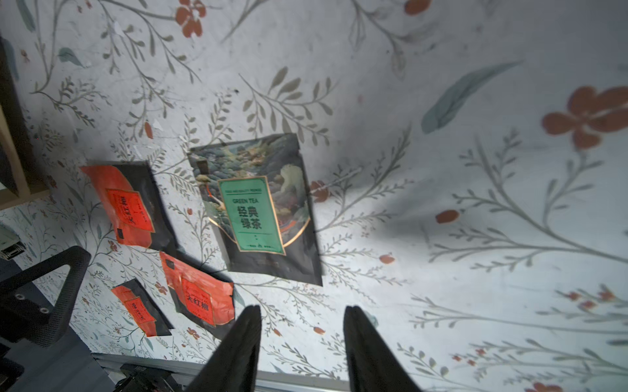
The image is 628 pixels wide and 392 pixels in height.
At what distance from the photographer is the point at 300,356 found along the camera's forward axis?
0.637 feet

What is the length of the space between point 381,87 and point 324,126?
3.0 centimetres

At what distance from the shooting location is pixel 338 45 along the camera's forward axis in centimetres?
9.4

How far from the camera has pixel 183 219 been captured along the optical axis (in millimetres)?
183

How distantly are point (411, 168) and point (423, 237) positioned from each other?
0.115ft

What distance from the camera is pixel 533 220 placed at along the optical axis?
0.297 ft

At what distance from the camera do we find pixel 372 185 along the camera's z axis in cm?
11.1

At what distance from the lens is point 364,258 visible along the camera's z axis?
0.130m

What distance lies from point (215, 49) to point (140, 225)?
171mm

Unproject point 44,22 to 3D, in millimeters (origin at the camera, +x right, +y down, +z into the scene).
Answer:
(-188, -114, 158)

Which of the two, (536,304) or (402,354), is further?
(402,354)

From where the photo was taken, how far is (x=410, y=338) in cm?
13.9

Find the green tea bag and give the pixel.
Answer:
[257, 210]

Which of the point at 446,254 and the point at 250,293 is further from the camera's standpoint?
the point at 250,293

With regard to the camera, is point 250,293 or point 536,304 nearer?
point 536,304

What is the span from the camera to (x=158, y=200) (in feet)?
0.609

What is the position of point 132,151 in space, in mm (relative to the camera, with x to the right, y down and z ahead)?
(-137, -30, 176)

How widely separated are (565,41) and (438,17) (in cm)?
3.8
